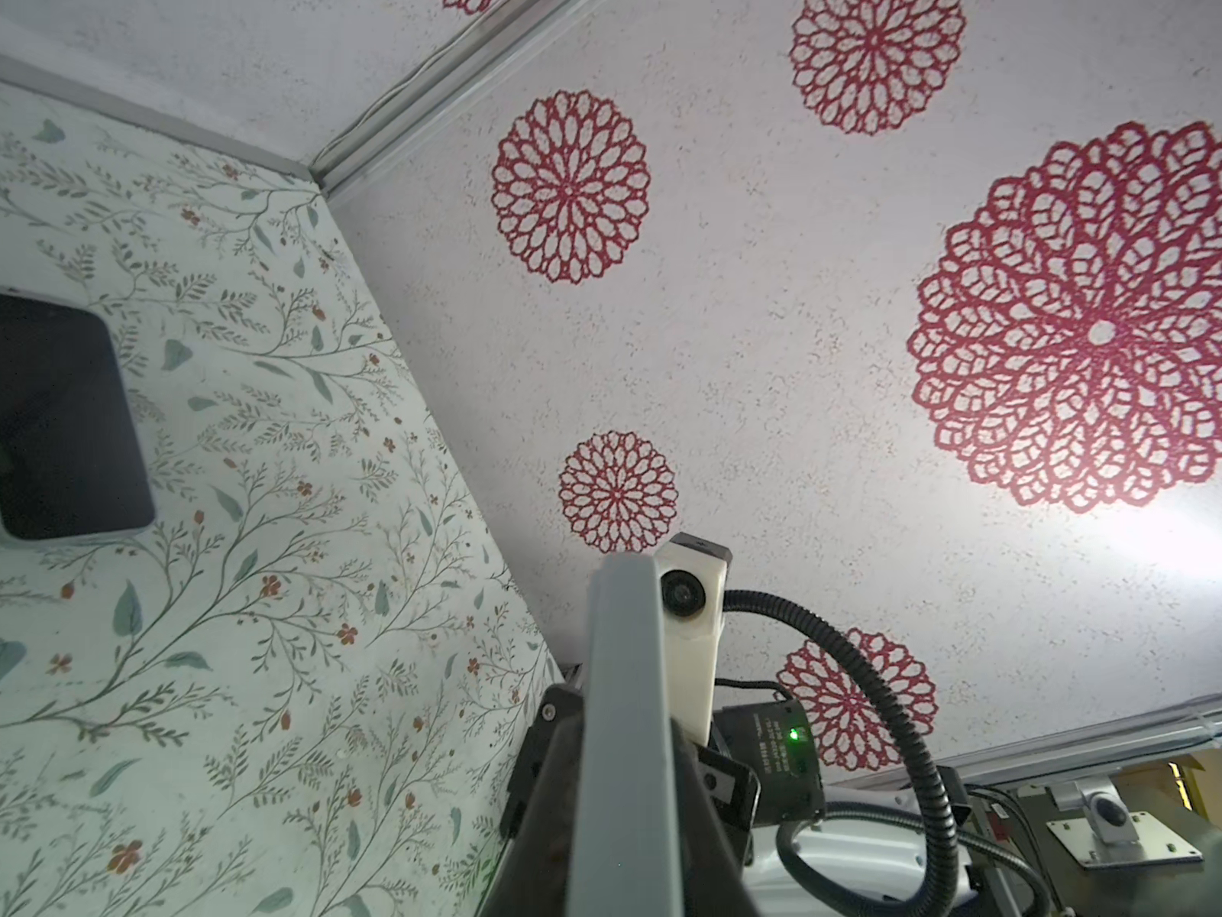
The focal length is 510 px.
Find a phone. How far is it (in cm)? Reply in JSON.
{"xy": [32, 354], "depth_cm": 31.2}
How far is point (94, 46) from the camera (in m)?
0.43
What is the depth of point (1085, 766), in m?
0.65
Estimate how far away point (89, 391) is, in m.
0.33
